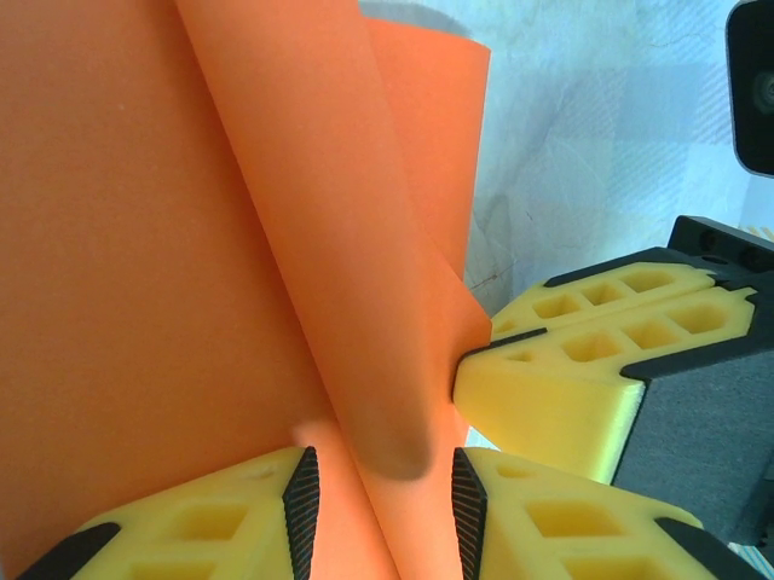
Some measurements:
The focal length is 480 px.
### How far must the arm move sideways so the gripper is aligned with the orange sheet located at (160,361)?
33 millimetres left, approximately.

### Work out how far the orange sheet located at (160,361) is from the camera's viewpoint.
Looks like 69 millimetres.

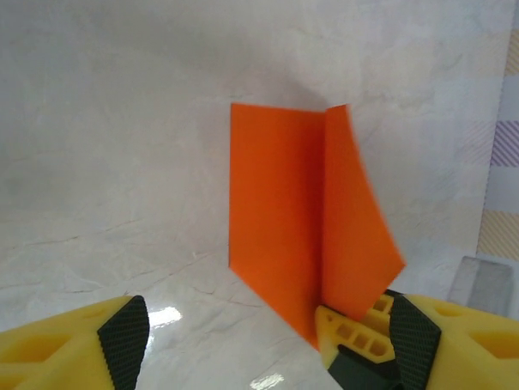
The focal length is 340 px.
### How far must the arm move sideways so the gripper is aligned with the orange sheet located at (310,241)?
32 millimetres right, approximately.

### Work out how far the orange sheet located at (310,241) is from the camera's viewpoint.
Looks like 239 millimetres.

